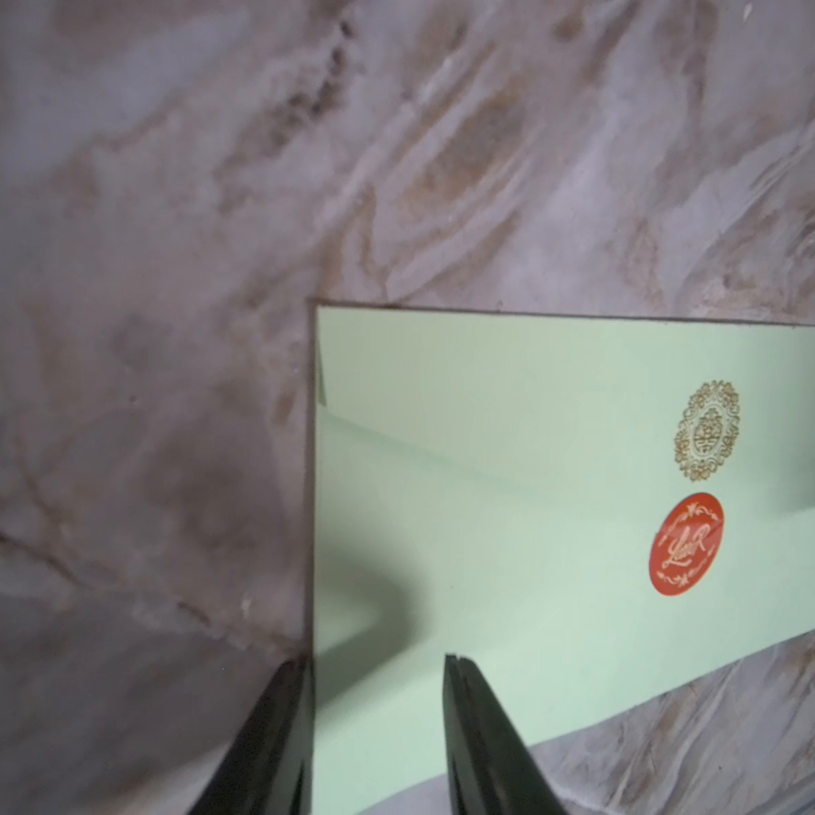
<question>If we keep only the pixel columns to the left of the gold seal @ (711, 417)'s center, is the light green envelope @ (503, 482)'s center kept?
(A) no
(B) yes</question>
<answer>B</answer>
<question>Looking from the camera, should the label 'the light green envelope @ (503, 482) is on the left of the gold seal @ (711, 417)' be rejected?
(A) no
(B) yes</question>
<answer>A</answer>
